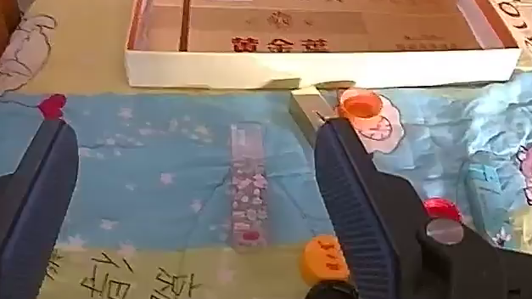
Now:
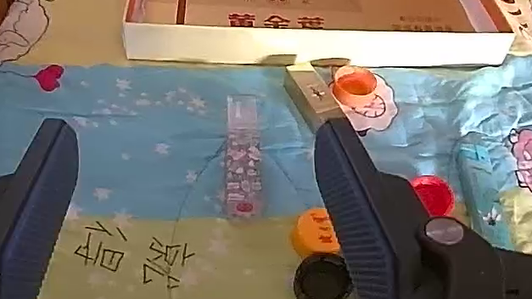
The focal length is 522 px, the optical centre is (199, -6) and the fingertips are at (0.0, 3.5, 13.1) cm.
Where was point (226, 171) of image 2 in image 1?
[231, 199]
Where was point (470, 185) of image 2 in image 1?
[479, 207]
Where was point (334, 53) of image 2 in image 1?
[339, 76]
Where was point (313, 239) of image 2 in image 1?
[321, 267]
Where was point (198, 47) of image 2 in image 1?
[201, 74]
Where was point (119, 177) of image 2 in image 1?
[124, 208]
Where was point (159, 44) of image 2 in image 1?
[162, 71]
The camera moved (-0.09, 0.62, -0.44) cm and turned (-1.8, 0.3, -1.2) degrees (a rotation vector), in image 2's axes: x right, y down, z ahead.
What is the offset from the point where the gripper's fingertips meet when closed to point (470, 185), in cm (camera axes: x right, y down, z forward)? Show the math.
Match in image 1: (479, 207)
Lens distortion: too large to triangulate
Depth ≈ 26.9 cm
Right of the camera ≈ 16.4 cm
Down from the camera ≈ 11.5 cm
Offset = (right, down, depth) - fingertips = (16.4, 11.5, 26.9) - (0.0, 3.5, 13.1) = (16.4, 8.0, 13.8) cm
Would closing now pinch that exact spot? no
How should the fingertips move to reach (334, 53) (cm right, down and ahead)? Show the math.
Match in image 1: (339, 76)
Lens distortion: small
Corrected for the turn = (339, 76) rotated by (1.8, -0.3, 1.2) degrees = (334, 62)
Disparity in y = 62 - 53 = 9 px, too small to triangulate
Depth ≈ 36.2 cm
Right of the camera ≈ 9.7 cm
Down from the camera ≈ 4.3 cm
Offset = (right, down, depth) - fingertips = (9.7, 4.3, 36.2) - (0.0, 3.5, 13.1) = (9.7, 0.8, 23.1) cm
Would closing now pinch that exact spot? no
